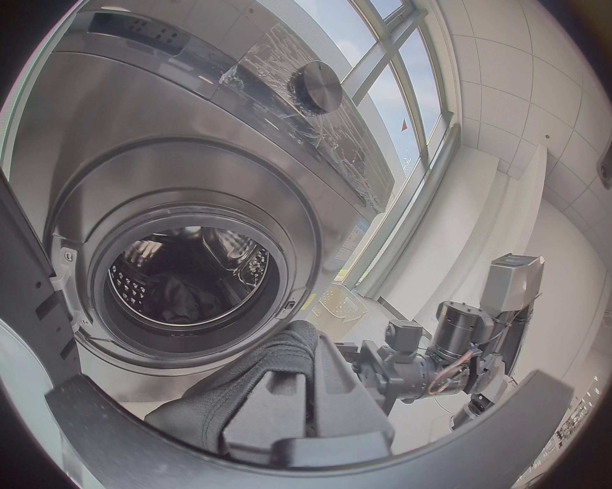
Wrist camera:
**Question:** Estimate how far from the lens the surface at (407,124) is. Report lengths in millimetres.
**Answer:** 1257 millimetres.

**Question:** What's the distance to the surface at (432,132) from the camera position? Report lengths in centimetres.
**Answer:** 150.5 centimetres.

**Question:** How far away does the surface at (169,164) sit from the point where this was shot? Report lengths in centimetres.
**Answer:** 11.3 centimetres.

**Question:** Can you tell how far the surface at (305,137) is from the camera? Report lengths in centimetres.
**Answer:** 16.7 centimetres.

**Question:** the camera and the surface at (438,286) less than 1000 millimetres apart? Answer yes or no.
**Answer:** No.

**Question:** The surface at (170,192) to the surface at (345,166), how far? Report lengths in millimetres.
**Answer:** 220 millimetres.

